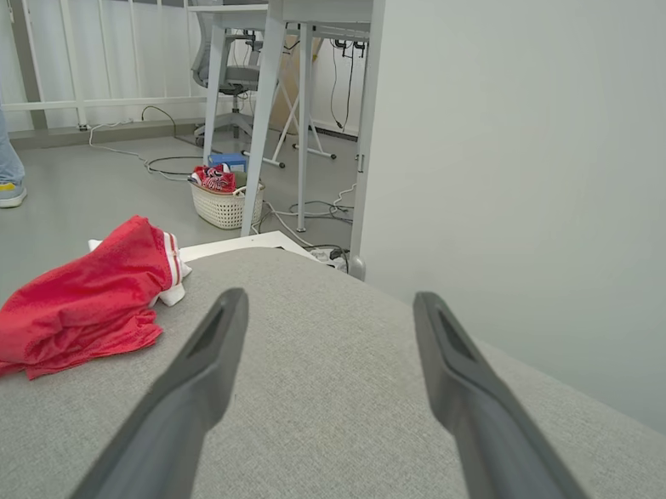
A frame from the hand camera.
- From the camera, how far is the spot at pixel x=162, y=285?
(1) 1.4 m (2) 0.4 m (3) 2.5 m (4) 0.8 m
- 2
- How far back from the lens is the spot at pixel x=470, y=309?
(1) 3.3 m (2) 1.5 m (3) 0.7 m (4) 7.2 m
- 3
- What's the range from the camera to the spot at pixel x=325, y=62?
(1) 1.5 m (2) 2.9 m
- 2
- Which object, the spot at pixel x=19, y=262 or the spot at pixel x=617, y=114, has more distance to the camera?
(1) the spot at pixel x=617, y=114 (2) the spot at pixel x=19, y=262
- 2
- Tell me how far it is between the spot at pixel x=470, y=309 and the spot at pixel x=31, y=121.
(1) 6.4 m (2) 2.9 m (3) 4.3 m
- 2
